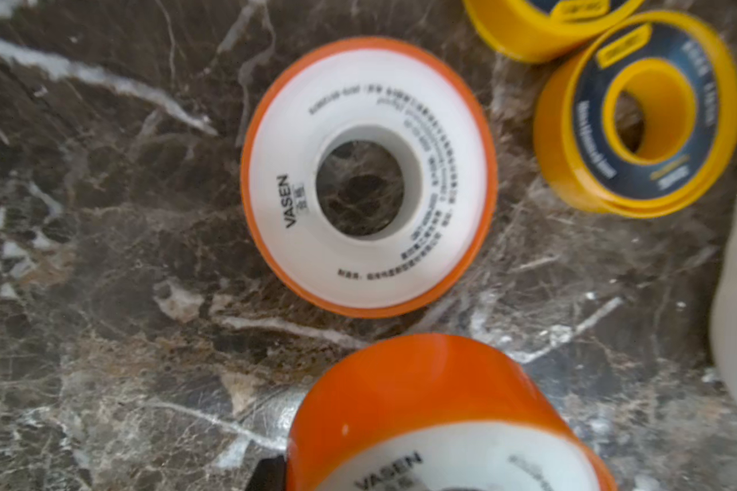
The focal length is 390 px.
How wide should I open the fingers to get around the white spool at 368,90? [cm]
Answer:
about 7.2 centimetres
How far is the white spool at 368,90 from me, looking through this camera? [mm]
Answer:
about 107 millimetres
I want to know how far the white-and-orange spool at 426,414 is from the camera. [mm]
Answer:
about 69 millimetres
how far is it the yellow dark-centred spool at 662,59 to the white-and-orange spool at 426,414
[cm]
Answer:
about 12.5 centimetres
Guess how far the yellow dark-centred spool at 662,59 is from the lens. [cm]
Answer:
about 11.6 centimetres
